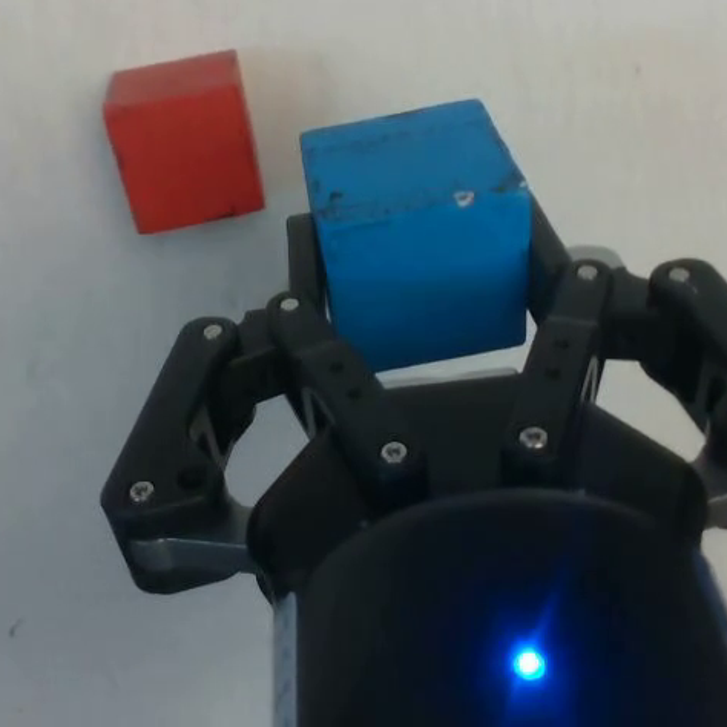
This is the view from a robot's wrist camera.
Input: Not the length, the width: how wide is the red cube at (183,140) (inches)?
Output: Maybe 1.9 inches.
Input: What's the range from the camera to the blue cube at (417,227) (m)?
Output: About 0.200 meters from the camera.
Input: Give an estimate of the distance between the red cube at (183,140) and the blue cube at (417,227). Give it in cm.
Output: roughly 15.6 centimeters
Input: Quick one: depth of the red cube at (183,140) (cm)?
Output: 33.1 centimeters, roughly.
